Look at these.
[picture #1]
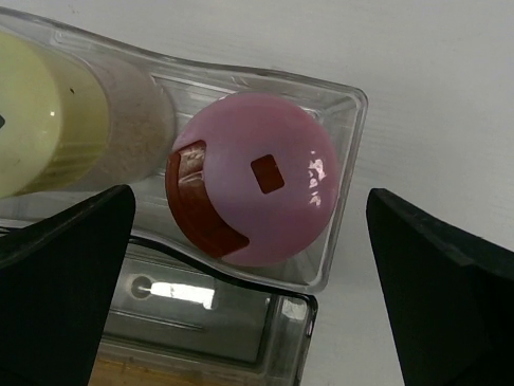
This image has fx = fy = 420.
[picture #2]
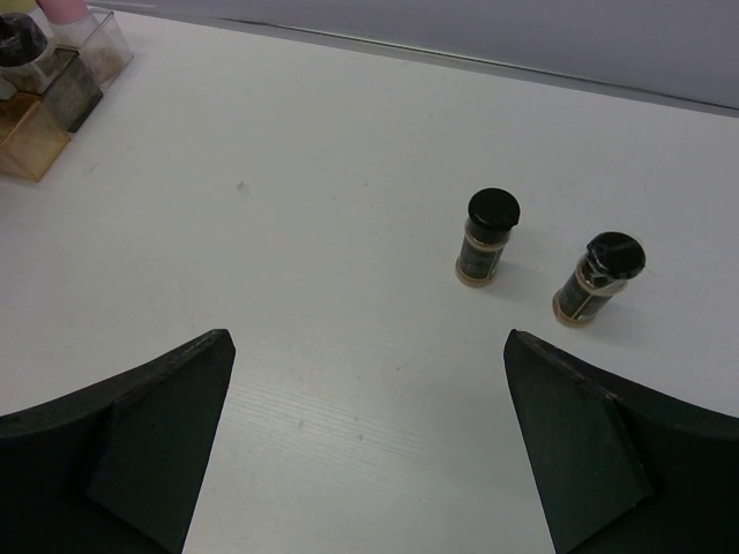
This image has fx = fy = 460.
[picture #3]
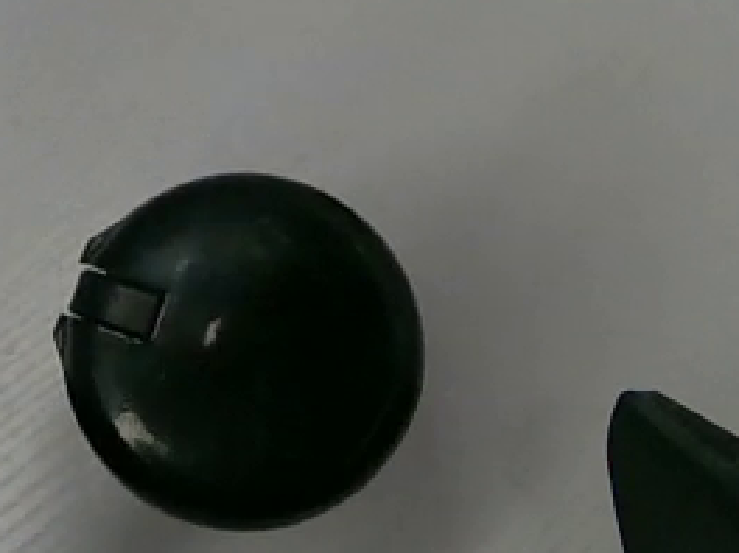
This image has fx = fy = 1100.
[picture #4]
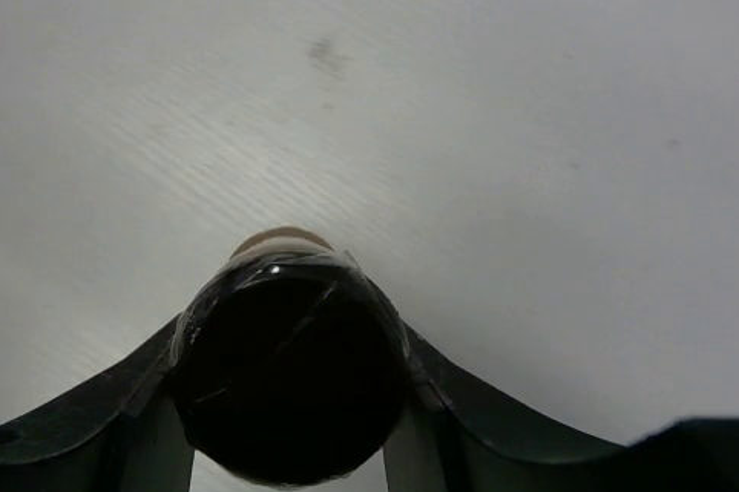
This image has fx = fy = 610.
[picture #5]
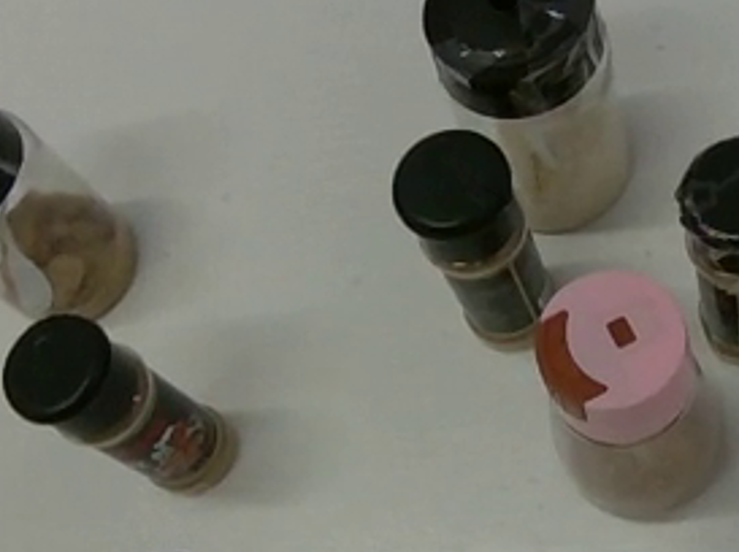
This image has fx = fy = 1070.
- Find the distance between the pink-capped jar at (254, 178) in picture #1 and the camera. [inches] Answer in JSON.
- {"result_in": 4.3}
